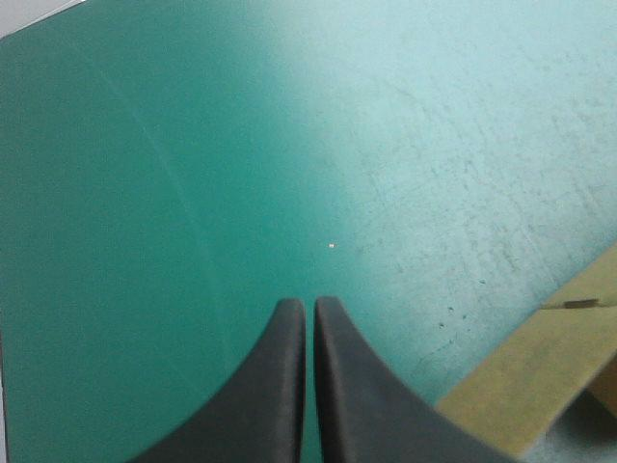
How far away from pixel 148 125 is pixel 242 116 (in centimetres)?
9.5

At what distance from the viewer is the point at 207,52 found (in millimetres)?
473

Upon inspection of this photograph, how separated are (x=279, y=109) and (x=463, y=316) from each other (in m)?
0.235

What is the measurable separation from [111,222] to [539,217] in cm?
35.9

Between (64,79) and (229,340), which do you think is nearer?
(229,340)

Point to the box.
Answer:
[525,386]

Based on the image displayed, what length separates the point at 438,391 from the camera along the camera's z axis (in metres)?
0.334

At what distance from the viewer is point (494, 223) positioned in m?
0.360

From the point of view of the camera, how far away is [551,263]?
0.342m

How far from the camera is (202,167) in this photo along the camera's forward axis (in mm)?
434

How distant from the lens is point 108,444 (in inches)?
14.82

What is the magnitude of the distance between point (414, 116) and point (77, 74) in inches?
13.75

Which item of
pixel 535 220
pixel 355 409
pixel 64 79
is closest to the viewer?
pixel 355 409

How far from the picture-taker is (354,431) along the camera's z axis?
65 millimetres

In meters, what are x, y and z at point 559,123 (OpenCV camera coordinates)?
(0.197, -0.065, 0.372)

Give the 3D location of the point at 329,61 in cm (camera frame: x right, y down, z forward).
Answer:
(2.3, -13.5, 43.9)

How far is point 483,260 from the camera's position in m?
0.354

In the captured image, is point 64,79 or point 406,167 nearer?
point 406,167
